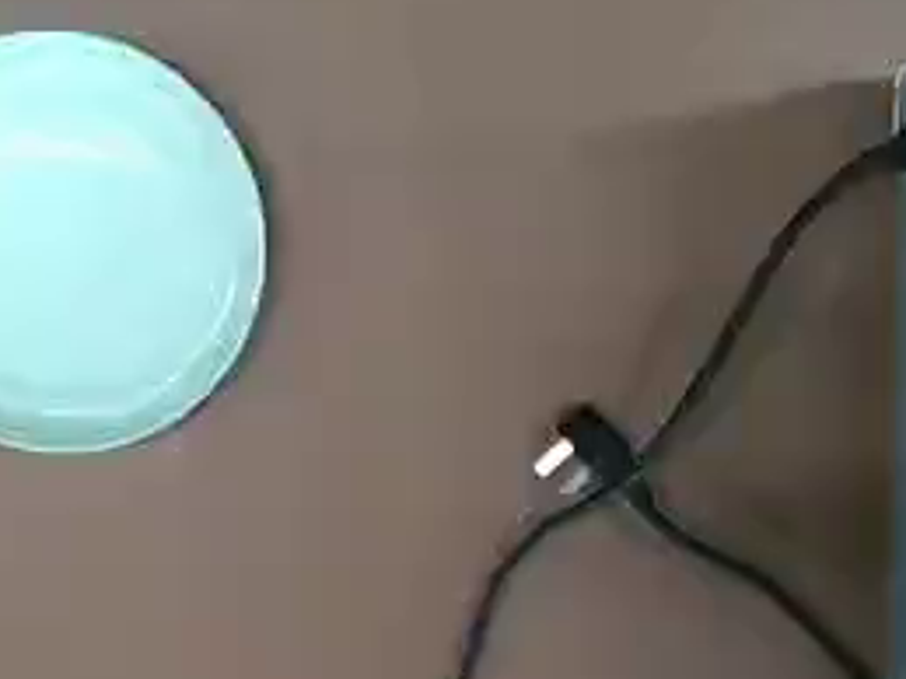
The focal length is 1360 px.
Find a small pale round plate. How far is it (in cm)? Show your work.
Location: (57, 208)
Edges: (57, 33), (57, 453)
Span in the image = 453 − 33 = 420 px
True span ≈ 18.7 cm
Depth = focal length × true span ÷ span in the image = 1360 × 18.7 ÷ 420 = 60.6 cm
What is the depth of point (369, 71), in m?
0.60
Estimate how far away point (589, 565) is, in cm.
64.6
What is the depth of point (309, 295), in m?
0.62
